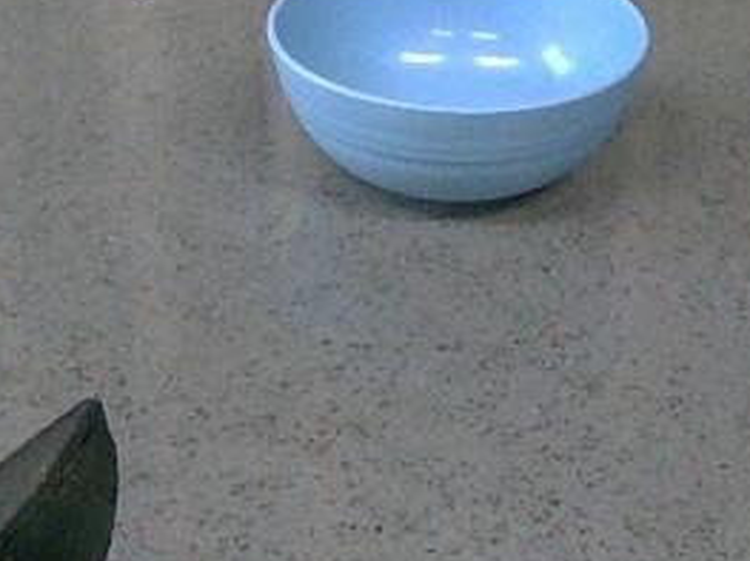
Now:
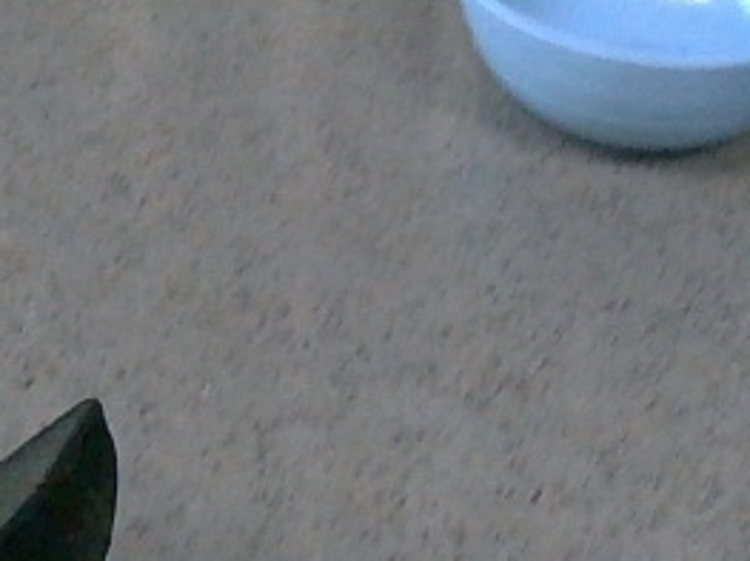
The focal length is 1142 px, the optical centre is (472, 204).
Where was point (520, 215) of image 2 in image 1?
[352, 273]
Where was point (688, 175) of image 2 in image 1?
[511, 224]
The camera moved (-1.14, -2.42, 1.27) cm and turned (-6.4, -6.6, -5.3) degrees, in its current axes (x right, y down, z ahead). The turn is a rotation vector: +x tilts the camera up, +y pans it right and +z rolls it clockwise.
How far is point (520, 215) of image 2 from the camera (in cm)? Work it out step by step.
Same point in image 1: (352, 273)
Lens distortion: small
Without the rotation = (352, 273) rotated by (6.4, 6.6, 5.3) degrees = (484, 140)
Shift in y = 140 − 215 = -75 px
Pixels from centre = 140 − 204 = -64 px
Depth = (focal length × move down − pixels from centre × move ahead) ÷ shift = (1142 × (-2.42) − (-64) × 1.27) ÷ (-75) = (-2763.64 − (-81.28)) ÷ (-75) = -2682.36 ÷ (-75) = 35.8 cm
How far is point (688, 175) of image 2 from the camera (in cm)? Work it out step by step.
Same point in image 1: (511, 224)
Lens distortion: small
Without the rotation = (511, 224) rotated by (6.4, 6.6, 5.3) degrees = (648, 105)
Shift in y = 105 − 175 = -70 px
Pixels from centre = 105 − 204 = -99 px
Depth = (focal length × move down − pixels from centre × move ahead) ÷ shift = (1142 × (-2.42) − (-99) × 1.27) ÷ (-70) = (-2763.64 − (-125.73)) ÷ (-70) = -2637.91 ÷ (-70) = 37.7 cm
